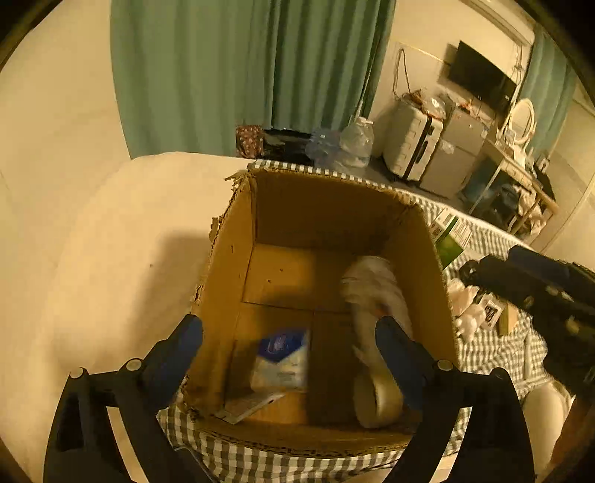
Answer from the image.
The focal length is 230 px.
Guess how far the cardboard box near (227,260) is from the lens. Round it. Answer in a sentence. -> The z-distance from the camera to the cardboard box near (227,260) is 22 cm.
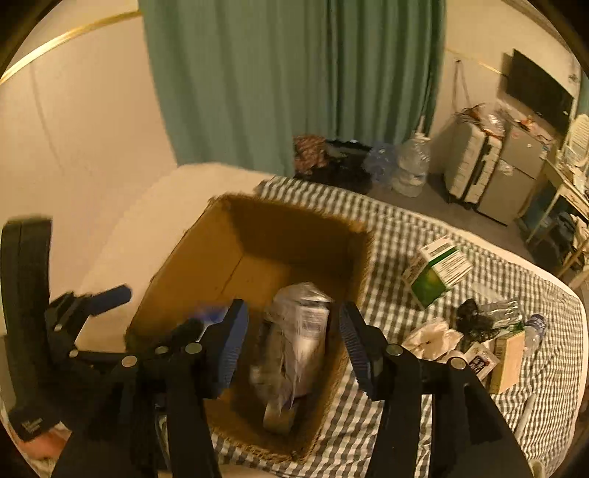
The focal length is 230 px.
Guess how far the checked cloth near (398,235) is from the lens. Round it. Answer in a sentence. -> The z-distance from the camera to the checked cloth near (398,235) is 39 cm.
